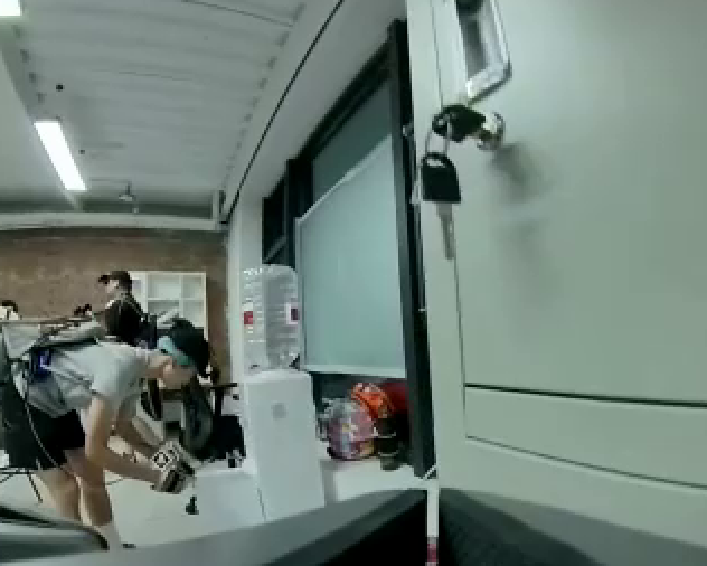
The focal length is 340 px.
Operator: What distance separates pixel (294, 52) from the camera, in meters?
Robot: Estimated at 2.027 meters.
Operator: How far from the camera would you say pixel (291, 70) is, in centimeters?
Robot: Roughly 211.2 centimeters.
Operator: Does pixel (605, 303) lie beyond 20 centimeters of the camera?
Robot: no
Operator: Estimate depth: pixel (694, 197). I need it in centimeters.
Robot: Looks like 8.0 centimeters.
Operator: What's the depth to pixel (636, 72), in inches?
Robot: Looks like 3.8 inches.
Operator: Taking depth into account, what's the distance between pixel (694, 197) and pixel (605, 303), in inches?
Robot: Somewhere around 2.1 inches.
